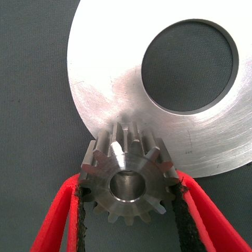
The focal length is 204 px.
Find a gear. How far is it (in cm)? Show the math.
Location: (126, 176)
Opposite edges: (88, 149), (166, 200)
Size in the image = sqrt((166 - 88)^2 + (200 - 149)^2) = 93 px
Real size ≈ 4.0 cm
Distance from the camera = focal length * real size / size in the image = 204 * 4.0 / 93 = 8.8 cm
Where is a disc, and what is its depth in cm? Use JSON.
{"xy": [113, 89], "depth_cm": 11.7}
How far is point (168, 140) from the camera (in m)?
0.123
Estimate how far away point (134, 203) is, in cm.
8.5
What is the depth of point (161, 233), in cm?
15.7
